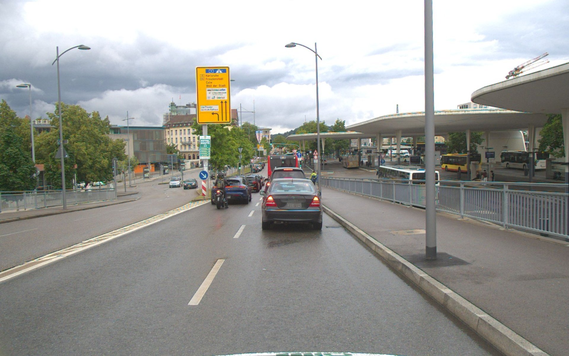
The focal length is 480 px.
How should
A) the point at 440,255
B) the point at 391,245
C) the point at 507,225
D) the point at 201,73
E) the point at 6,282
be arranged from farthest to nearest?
1. the point at 201,73
2. the point at 507,225
3. the point at 391,245
4. the point at 440,255
5. the point at 6,282

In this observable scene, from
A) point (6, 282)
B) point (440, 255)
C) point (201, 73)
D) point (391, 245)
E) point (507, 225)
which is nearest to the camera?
point (6, 282)

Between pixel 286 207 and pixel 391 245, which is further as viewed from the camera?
pixel 286 207

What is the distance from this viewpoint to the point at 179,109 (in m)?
32.2

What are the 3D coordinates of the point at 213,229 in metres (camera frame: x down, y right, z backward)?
(1.46, -2.12, -13.38)

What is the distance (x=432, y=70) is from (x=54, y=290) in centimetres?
622

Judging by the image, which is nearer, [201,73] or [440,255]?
[440,255]

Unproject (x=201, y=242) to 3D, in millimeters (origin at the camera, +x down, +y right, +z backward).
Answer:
(1448, -1963, -10741)

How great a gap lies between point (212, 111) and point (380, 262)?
25898 mm

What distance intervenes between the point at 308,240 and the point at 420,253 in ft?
11.3

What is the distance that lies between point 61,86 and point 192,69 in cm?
866

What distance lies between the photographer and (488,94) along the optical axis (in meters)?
23.4

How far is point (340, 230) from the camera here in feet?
43.1

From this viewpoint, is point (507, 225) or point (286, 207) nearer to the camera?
point (507, 225)

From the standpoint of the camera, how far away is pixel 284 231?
12.8 m

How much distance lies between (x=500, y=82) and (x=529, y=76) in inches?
100

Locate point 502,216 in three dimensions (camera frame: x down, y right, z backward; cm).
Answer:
(88, 482, -1078)

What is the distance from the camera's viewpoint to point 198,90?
32652mm

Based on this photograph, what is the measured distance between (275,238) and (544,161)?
77.1m

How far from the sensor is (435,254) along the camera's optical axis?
24.6 feet

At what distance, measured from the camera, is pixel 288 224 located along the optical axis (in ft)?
43.8

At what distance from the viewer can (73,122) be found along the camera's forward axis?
198 ft

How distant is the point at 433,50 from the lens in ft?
24.3
